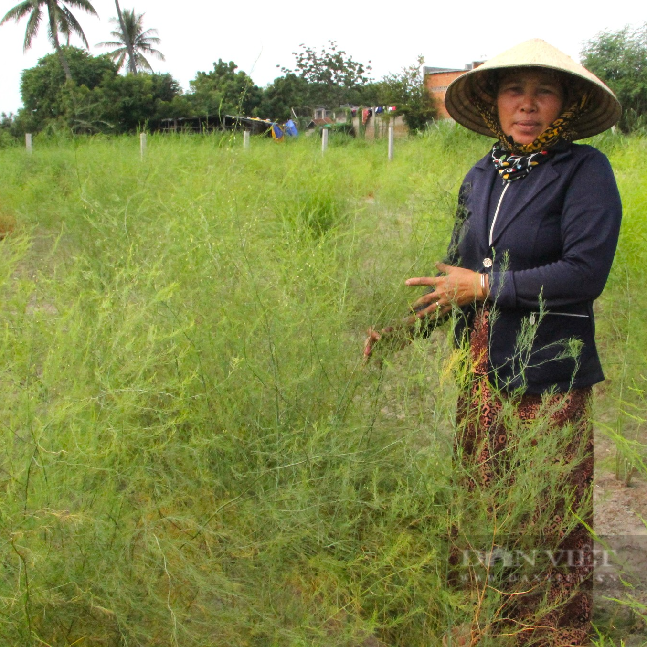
Report the longest visible dimension of the conical straw hat. Report lengths in m.
=> 0.45 metres
Work out how long the navy blue jacket is. Report lengths in m.
=> 0.63 metres
Please determine how far apart the conical straw hat at (531, 57) and the navy blue jacket at (540, 264) are. Report lengths in m.
=> 0.53 metres
What's the distance to the patterned neck scarf from the camera position, in m?
=> 2.63 metres
Can you estimate how wide the navy blue jacket actually is, in m?
=> 0.42 metres
